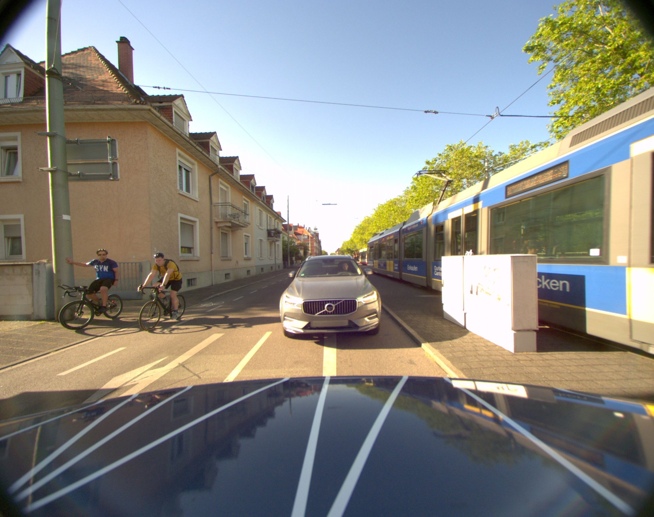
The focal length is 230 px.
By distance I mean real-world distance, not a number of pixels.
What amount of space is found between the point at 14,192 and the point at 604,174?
57.0 feet

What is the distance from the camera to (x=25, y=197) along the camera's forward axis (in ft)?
30.2

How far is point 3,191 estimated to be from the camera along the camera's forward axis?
9196 mm

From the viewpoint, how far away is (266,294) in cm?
1160

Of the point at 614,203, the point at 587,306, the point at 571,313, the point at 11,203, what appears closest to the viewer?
the point at 614,203

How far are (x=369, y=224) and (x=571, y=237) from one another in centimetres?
7718

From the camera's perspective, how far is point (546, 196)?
3.77 m

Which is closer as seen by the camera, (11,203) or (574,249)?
(574,249)

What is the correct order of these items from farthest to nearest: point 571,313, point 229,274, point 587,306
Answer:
point 229,274, point 571,313, point 587,306

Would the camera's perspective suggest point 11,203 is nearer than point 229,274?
Yes

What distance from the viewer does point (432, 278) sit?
7.98 meters

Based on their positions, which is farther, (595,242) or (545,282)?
(545,282)

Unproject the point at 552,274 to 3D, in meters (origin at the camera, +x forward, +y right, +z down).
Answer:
(3.67, 3.59, 0.22)

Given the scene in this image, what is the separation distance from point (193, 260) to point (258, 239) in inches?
444

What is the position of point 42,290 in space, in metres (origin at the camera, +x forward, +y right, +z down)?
(5.79, -7.20, 0.75)

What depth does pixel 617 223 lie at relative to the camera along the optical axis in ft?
9.39

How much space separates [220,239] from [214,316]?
922 centimetres

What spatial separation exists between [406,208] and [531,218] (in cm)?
3649

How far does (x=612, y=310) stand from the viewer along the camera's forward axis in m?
2.90

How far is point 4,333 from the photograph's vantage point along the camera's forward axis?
17.6ft

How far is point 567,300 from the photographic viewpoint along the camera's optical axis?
3.46 metres

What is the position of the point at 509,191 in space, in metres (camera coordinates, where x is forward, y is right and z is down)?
(4.59, 3.63, -1.38)

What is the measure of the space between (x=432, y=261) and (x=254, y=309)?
653cm
